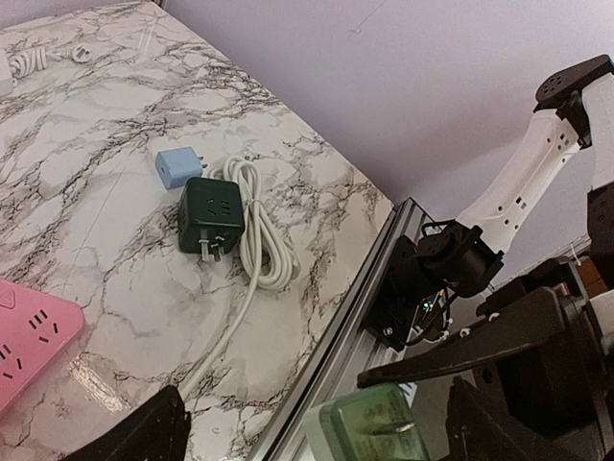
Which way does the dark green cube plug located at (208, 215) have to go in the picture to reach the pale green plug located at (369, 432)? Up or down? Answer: down
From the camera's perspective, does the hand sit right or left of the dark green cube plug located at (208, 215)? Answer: right
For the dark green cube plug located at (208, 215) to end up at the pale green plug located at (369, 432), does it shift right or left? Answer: right
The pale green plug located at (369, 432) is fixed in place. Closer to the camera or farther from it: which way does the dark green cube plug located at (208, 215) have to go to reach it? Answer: closer
